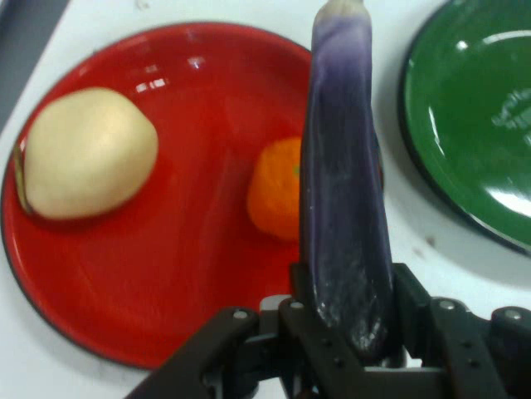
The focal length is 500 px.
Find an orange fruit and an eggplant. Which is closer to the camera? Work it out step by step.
Orange fruit: at (274, 189), depth ≈ 28.9 cm
Eggplant: at (345, 253), depth ≈ 17.1 cm
Compare the depths: 17.1 < 28.9
Closer: eggplant
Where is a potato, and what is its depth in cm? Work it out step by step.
Location: (93, 145)
Edge pixels: (90, 88), (90, 215)
Apparent span = 215 - 88 = 127 px
True span ≈ 7.8 cm
Depth = focal length * true span / apparent span = 500 * 7.8 / 127 = 30.7 cm
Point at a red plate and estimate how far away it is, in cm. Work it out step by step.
Location: (128, 280)
Edge pixels: (141, 366), (162, 27)
Apparent span = sqrt((162 - 141)^2 + (366 - 27)^2) = 340 px
True span ≈ 22.7 cm
Depth = focal length * true span / apparent span = 500 * 22.7 / 340 = 33.4 cm
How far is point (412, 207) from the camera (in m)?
0.340
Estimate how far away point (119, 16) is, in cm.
40.1
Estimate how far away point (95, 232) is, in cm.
34.1
